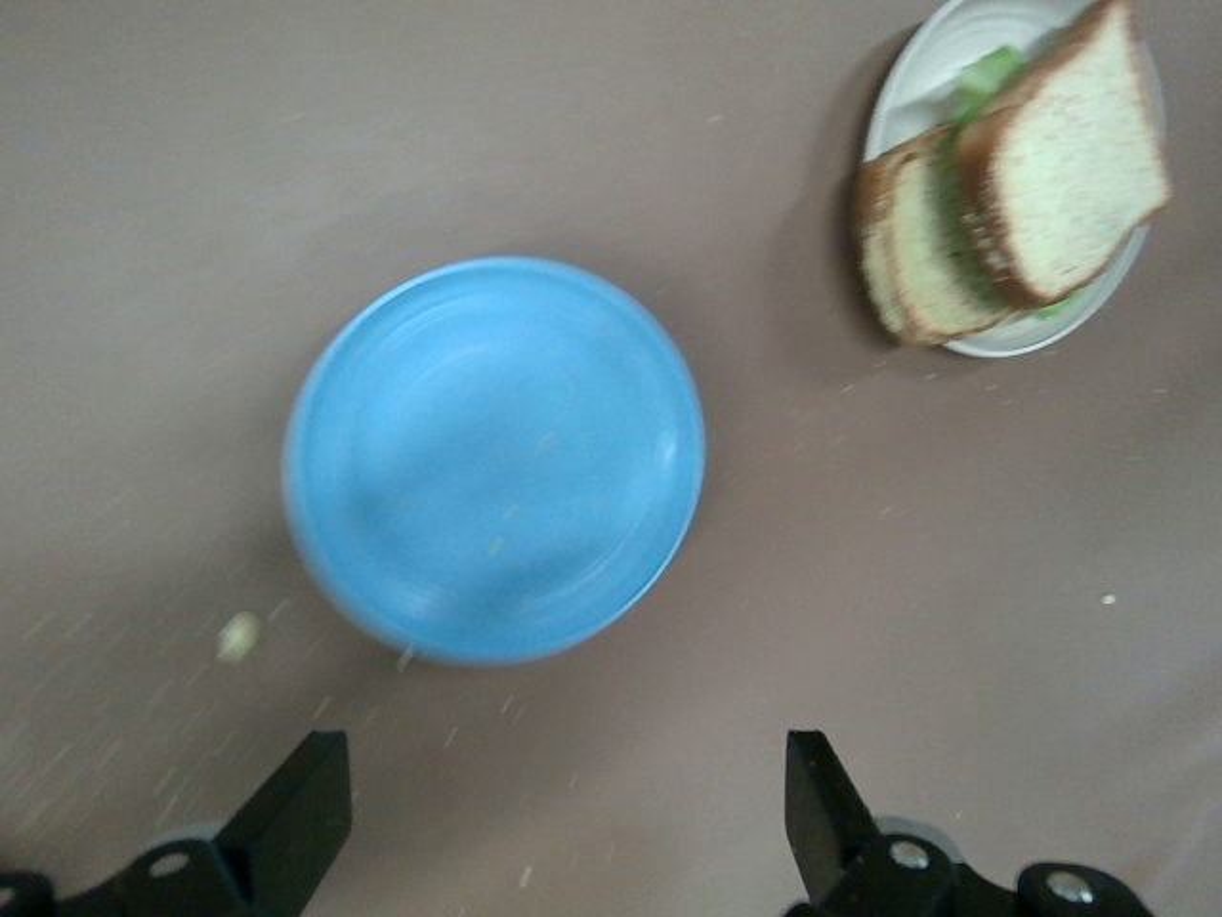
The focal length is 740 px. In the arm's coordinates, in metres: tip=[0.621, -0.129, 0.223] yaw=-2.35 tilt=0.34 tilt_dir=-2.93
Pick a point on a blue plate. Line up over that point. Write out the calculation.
Blue plate: pixel (493, 459)
Going straight down, the gripper lands at: (468, 477)
Offset right in the image ≈ 0.013 m
Offset up in the image ≈ 0.008 m
Image right, in the arm's axes = (cos(yaw), sin(yaw)) = (cos(-2.35), sin(-2.35)) = (-0.703, -0.711)
Image up, in the arm's axes = (-sin(yaw), cos(yaw)) = (0.711, -0.703)
Move = offset right × image right + offset up × image up = 0.013 × (-0.703, -0.711) + 0.008 × (0.711, -0.703) = (-0.003, -0.015) m
Goal = tip + move = (0.621, -0.129) + (-0.003, -0.015) = (0.618, -0.144) m
Distance to move = √((-0.003)² + (-0.015)²) = 0.015 m
Lined up before moving (within 0.02 m)? 0.015 < 0.02, so yes
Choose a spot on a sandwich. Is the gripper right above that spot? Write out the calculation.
Sandwich: pixel (1011, 182)
Going straight down, the gripper lands at: (468, 477)
Offset right in the image ≈ 0.253 m
Offset up in the image ≈ 0.136 m
Image right, in the arm's axes = (cos(yaw), sin(yaw)) = (cos(-2.35), sin(-2.35)) = (-0.703, -0.711)
Image up, in the arm's axes = (-sin(yaw), cos(yaw)) = (0.711, -0.703)
Move = offset right × image right + offset up × image up = 0.253 × (-0.703, -0.711) + 0.136 × (0.711, -0.703) = (-0.081, -0.275) m
Goal = tip + move = (0.621, -0.129) + (-0.081, -0.275) = (0.540, -0.404) m
Distance to move = √((-0.081)² + (-0.275)²) = 0.287 m
Lined up (within 0.02 m)? 0.287 ≥ 0.02, so no
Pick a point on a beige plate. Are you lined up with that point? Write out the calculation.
Beige plate: pixel (1039, 344)
Going straight down, the gripper lands at: (468, 477)
Offset right in the image ≈ 0.338 m
Offset up in the image ≈ 0.051 m
Image right, in the arm's axes = (cos(yaw), sin(yaw)) = (cos(-2.35), sin(-2.35)) = (-0.703, -0.711)
Image up, in the arm's axes = (-sin(yaw), cos(yaw)) = (0.711, -0.703)
Move = offset right × image right + offset up × image up = 0.338 × (-0.703, -0.711) + 0.051 × (0.711, -0.703) = (-0.201, -0.276) m
Goal = tip + move = (0.621, -0.129) + (-0.201, -0.276) = (0.420, -0.405) m
Distance to move = √((-0.201)² + (-0.276)²) = 0.341 m
Lined up (within 0.02 m)? 0.341 ≥ 0.02, so no
